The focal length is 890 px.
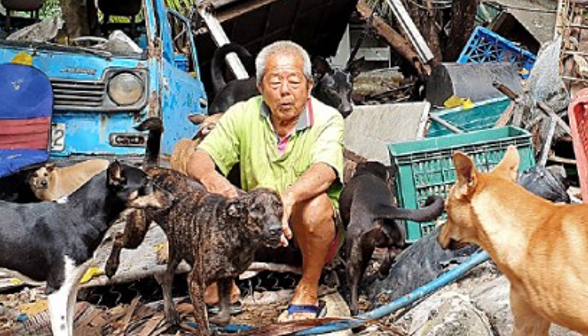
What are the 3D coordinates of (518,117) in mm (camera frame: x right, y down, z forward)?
(1892, -425, 7386)

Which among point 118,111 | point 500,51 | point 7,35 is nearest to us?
point 118,111

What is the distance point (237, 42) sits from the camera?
10277 millimetres

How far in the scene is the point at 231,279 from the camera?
5013 mm

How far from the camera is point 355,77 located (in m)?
11.0

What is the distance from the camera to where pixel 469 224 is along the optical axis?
3764 mm

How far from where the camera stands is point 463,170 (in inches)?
146

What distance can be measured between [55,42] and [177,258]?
3.55 m

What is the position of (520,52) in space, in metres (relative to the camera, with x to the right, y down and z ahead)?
(2.52, -1.28, 9.68)

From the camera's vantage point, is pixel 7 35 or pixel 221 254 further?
pixel 7 35

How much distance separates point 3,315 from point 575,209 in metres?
3.77

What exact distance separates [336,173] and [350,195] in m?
0.32

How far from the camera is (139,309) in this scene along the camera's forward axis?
17.6 ft

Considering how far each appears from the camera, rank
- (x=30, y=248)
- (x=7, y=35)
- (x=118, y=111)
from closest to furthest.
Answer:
(x=30, y=248) < (x=118, y=111) < (x=7, y=35)

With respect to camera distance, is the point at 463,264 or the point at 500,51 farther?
the point at 500,51

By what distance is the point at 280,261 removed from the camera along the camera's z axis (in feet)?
19.0

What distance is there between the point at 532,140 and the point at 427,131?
1.15 metres

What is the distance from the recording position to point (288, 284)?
5997 millimetres

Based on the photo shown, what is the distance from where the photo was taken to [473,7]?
33.2ft

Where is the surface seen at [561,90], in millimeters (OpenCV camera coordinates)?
(2265, -658, 7386)

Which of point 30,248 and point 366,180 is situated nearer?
point 30,248

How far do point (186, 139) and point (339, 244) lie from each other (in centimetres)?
214

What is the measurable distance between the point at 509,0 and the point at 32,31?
5717mm
